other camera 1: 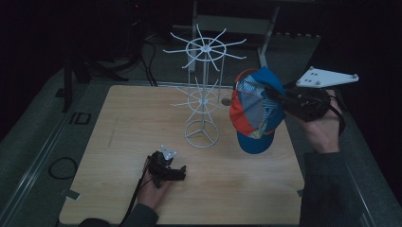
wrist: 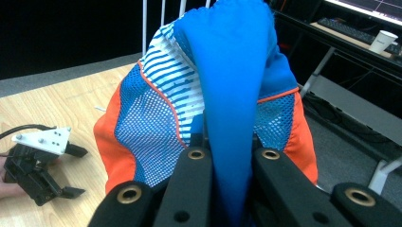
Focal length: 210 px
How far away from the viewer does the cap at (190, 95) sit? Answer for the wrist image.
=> 11.1 centimeters
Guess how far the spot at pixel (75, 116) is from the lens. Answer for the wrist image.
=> 54.4 centimeters
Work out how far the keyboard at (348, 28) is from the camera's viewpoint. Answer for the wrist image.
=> 120.5 centimeters
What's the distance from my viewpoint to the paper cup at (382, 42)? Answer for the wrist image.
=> 96.4 centimeters
